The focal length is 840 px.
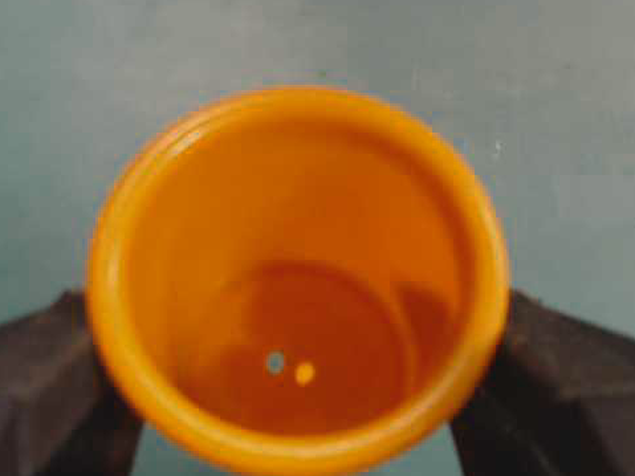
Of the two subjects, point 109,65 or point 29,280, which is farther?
point 109,65

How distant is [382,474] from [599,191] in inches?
4.83

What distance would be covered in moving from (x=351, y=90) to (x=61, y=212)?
0.364ft

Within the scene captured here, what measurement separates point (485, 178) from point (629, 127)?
0.056m

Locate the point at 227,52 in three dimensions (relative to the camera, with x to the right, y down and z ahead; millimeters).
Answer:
(-33, -68, 310)

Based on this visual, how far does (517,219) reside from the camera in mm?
287

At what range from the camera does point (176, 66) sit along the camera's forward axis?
1.004ft

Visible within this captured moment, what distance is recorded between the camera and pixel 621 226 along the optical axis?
0.944 feet

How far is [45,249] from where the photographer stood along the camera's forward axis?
27.3 centimetres

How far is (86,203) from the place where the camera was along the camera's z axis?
28.1cm

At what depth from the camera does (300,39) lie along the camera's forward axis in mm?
314

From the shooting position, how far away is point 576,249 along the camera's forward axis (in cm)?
28.3

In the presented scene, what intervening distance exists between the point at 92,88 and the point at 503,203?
0.150 metres

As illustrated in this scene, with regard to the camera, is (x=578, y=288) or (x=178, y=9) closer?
(x=578, y=288)

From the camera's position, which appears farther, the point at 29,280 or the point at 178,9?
the point at 178,9

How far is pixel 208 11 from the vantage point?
31.7cm

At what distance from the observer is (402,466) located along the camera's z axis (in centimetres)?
25.1

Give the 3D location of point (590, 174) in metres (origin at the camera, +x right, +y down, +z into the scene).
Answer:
(0.094, -0.022, 0.296)

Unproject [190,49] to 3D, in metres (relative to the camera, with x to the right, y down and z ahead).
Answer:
(-0.047, -0.069, 0.309)

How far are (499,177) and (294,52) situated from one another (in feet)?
0.284

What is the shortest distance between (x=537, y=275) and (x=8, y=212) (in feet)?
0.578
